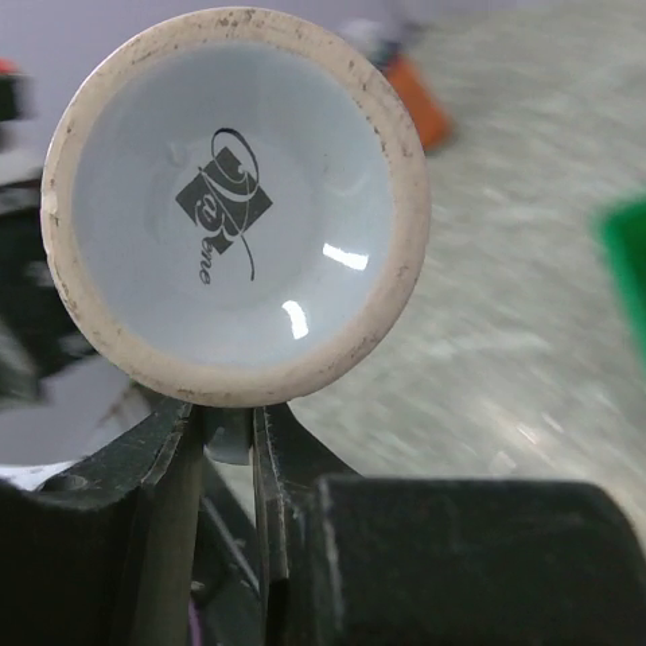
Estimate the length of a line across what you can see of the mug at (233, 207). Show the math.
Real size ≈ 6.4 cm
Opposite edges: (42, 207), (429, 207)
Size in pixels = 429 - 42 = 387 px
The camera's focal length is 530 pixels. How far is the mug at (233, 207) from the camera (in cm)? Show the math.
Depth = focal length * real size / size in pixels = 530 * 6.4 / 387 = 8.8 cm
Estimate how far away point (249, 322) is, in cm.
9.2
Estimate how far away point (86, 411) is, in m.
0.851
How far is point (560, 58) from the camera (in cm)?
58.8
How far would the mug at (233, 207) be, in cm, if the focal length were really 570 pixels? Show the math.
Depth = focal length * real size / size in pixels = 570 * 6.4 / 387 = 9.4 cm
